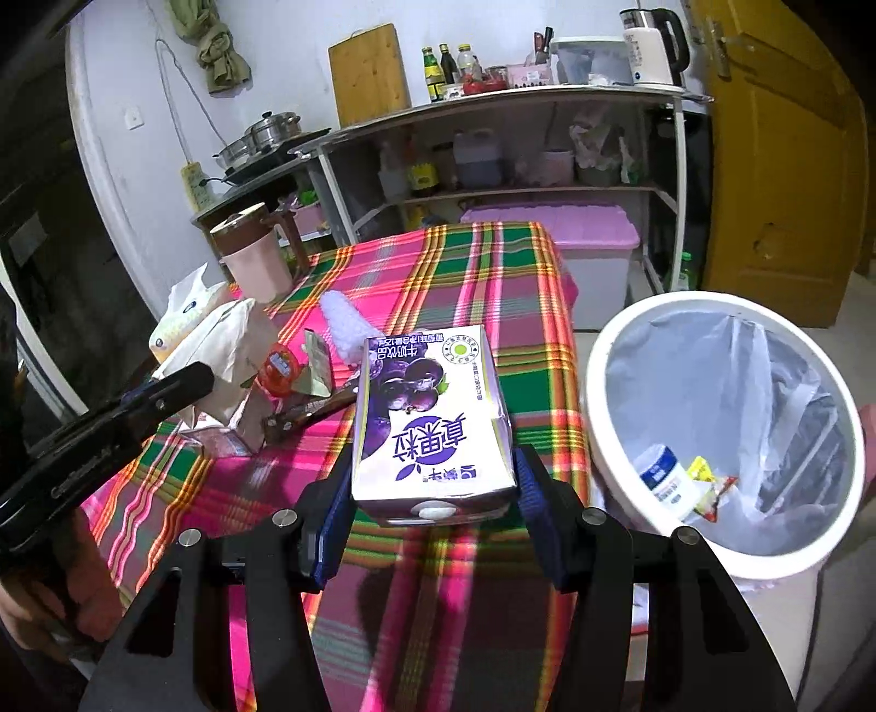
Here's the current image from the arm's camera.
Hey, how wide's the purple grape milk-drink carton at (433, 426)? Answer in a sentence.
To fit around the purple grape milk-drink carton at (433, 426), the fingers should spread 52mm.
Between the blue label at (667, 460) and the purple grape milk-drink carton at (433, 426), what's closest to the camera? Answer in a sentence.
Measured from the camera, the closer of the blue label at (667, 460) and the purple grape milk-drink carton at (433, 426) is the purple grape milk-drink carton.
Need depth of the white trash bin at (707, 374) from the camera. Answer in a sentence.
Measured from the camera, the white trash bin at (707, 374) is 238mm away.
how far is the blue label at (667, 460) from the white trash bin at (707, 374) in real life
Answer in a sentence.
The white trash bin at (707, 374) and the blue label at (667, 460) sit about 91mm from each other.
